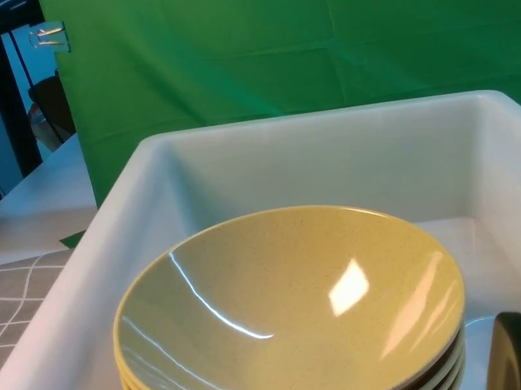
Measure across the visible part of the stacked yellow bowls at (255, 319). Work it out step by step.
Real size ≈ 19.8 cm
Edges: (115, 319), (462, 319)
Apparent size = 462 − 115 = 347 px
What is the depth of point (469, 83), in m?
0.676
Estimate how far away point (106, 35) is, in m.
0.644
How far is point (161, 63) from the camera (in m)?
0.660
